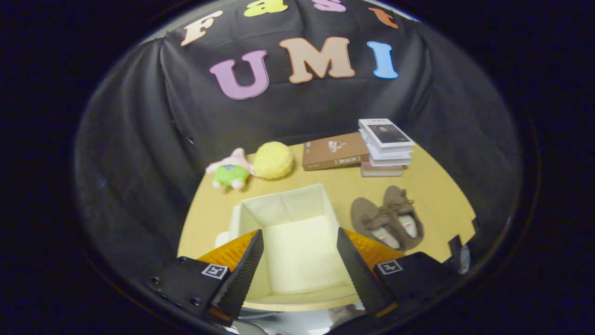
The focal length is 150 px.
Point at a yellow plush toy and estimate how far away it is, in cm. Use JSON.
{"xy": [273, 161], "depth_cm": 56.7}
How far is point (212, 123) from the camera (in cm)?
72.7
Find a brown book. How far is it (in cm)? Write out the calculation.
Position in the image: (340, 150)
Edges: (303, 157), (366, 146)
Size in the image = sqrt((366 - 303)^2 + (157 - 146)^2) = 64 px
True size: about 26.5 cm
Depth = focal length * true size / size in the image = 150 * 26.5 / 64 = 62.1 cm
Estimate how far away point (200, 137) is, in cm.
76.9
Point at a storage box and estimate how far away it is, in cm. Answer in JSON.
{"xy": [300, 280], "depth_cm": 29.2}
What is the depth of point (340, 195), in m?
0.493
